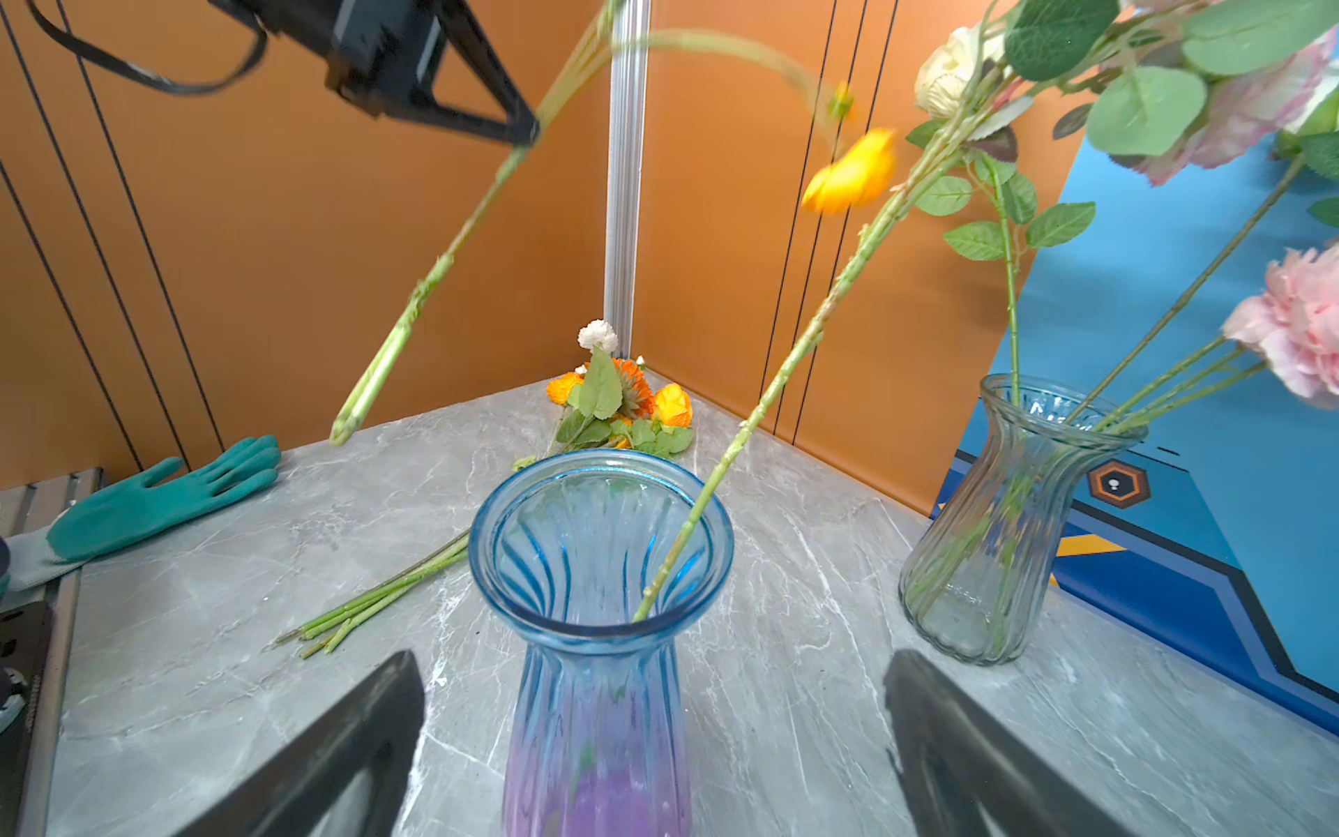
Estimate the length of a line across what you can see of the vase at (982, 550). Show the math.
Real span ≈ 23.0 cm
Edges: (930, 642), (1074, 391)
Apparent span = sqrt((1074 - 930)^2 + (642 - 391)^2) = 289 px
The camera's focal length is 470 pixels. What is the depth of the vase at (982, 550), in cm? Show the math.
Distance from the camera = focal length * real span / apparent span = 470 * 23.0 / 289 = 37.4 cm
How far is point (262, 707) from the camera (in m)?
0.327
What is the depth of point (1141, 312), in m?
0.432
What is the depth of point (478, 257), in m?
0.727
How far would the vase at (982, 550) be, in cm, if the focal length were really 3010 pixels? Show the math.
Distance from the camera = focal length * real span / apparent span = 3010 * 23.0 / 289 = 239.6 cm
